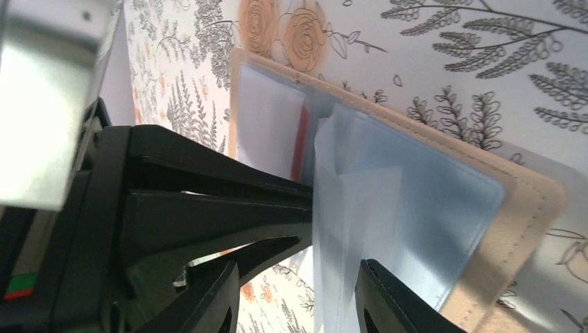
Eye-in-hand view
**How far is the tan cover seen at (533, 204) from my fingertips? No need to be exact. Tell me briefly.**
Right now, the tan cover seen at (533, 204) is 7 cm from the gripper tips.

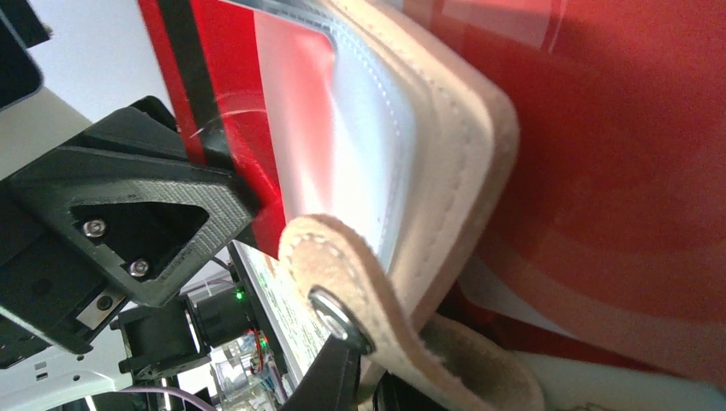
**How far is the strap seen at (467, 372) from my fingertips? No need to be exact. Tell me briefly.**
Right now, the strap seen at (467, 372) is 3 cm from the gripper tips.

